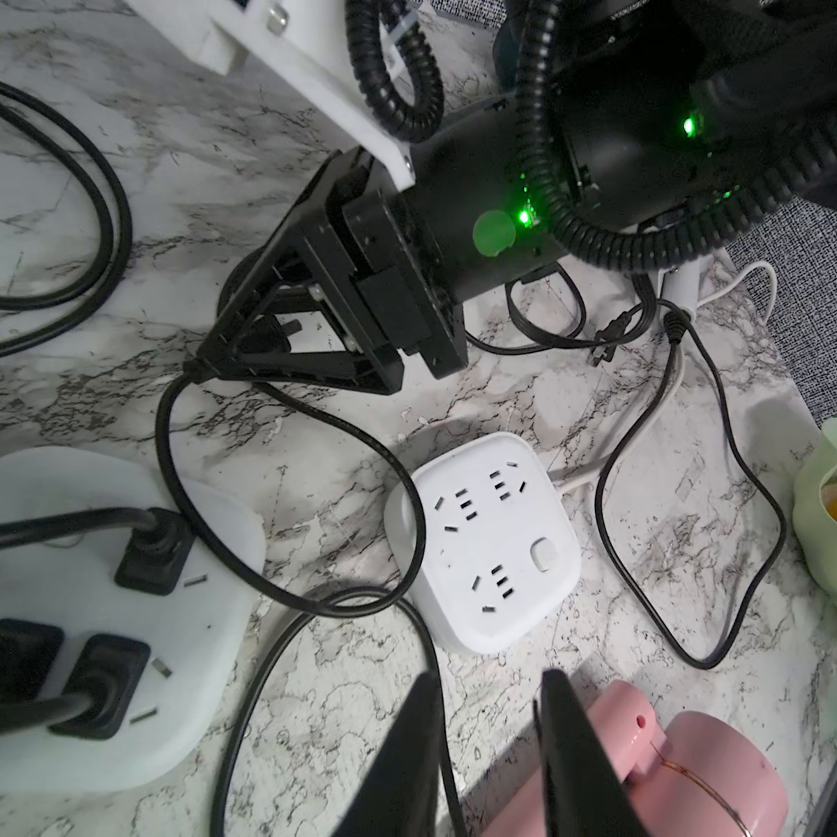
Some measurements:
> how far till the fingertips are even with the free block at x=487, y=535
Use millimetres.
131 mm
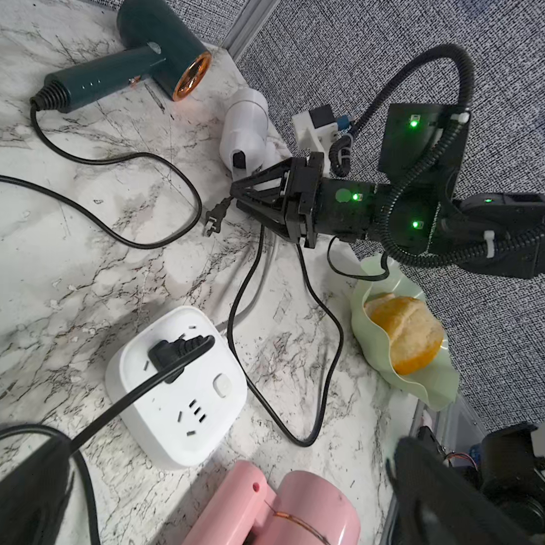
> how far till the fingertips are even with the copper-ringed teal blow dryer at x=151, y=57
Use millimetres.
393 mm
